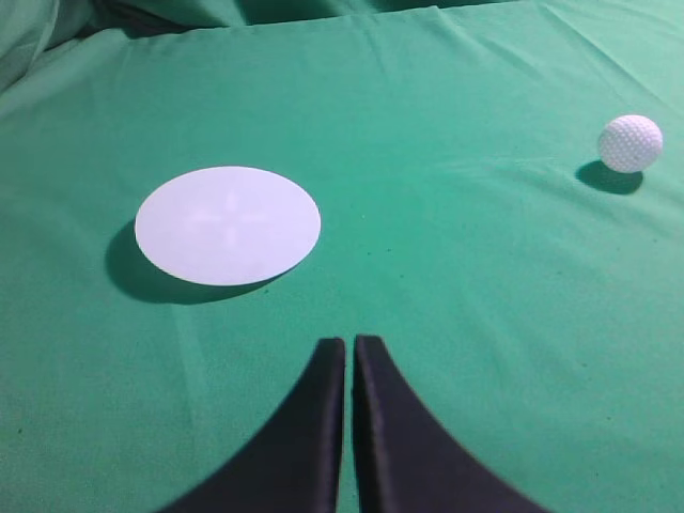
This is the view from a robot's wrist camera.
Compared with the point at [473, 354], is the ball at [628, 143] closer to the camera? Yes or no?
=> No.
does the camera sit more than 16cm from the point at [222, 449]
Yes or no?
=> Yes.
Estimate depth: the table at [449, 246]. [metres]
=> From where the picture was taken, the table at [449, 246] is about 0.330m away.
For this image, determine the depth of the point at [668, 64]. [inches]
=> Relative to the camera, the point at [668, 64] sits at a depth of 20.2in.
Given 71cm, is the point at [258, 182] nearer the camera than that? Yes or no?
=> Yes.
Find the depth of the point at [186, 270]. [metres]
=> The camera sees the point at [186, 270] at a depth of 0.311m.
